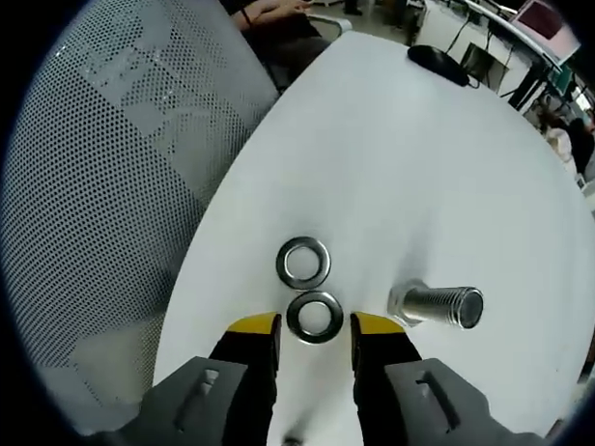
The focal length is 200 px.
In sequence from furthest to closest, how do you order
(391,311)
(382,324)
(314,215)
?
(314,215), (391,311), (382,324)

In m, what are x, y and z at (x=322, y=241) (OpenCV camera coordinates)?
(0.017, 0.013, 0.140)

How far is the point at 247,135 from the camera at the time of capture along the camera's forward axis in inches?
7.44

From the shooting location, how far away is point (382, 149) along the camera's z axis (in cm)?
15.9

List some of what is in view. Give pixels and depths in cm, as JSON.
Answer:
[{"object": "white table", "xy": [410, 158], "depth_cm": 15.5}, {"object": "threaded stud", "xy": [438, 306], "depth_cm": 7.2}]

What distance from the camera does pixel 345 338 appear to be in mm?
118

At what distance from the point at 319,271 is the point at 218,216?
87mm

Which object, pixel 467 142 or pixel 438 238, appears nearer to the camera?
pixel 438 238

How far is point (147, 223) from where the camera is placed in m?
0.133

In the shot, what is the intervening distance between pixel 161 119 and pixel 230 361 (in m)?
0.162

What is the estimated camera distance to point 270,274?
0.445ft

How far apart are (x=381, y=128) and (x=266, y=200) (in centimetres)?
12.5

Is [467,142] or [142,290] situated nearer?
[142,290]

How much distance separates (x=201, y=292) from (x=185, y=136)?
0.405 ft

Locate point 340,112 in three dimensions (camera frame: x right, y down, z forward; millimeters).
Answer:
(41, -108, 176)

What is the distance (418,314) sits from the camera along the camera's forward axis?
90 mm

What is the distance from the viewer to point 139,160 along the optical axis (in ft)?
0.370

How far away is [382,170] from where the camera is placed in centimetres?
15.3
